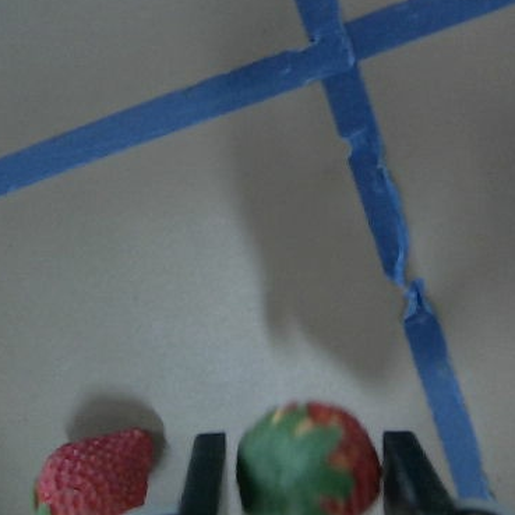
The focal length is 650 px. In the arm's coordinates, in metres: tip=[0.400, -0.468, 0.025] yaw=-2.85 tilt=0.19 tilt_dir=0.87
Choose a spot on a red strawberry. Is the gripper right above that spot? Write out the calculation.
Red strawberry: pixel (306, 459)
Spot straight below the gripper: (303, 471)
Gap right in the picture: about 0.002 m
Gap up in the picture: about 0.014 m
Picture right, in the arm's axes = (cos(yaw), sin(yaw)) = (cos(-2.85), sin(-2.85)) = (-0.958, -0.287)
Picture up, in the arm's axes = (-sin(yaw), cos(yaw)) = (0.287, -0.958)
Move = gap right * picture right + gap up * picture up = 0.002 * (-0.958, -0.287) + 0.014 * (0.287, -0.958) = (0.002, -0.014) m
New position = tip + move = (0.400, -0.468) + (0.002, -0.014) = (0.402, -0.482) m
Distance to move = sqrt(0.002^2 + (-0.014)^2) = 0.014 m
Lined up (within 0.02 m)? 0.014 < 0.02, so yes
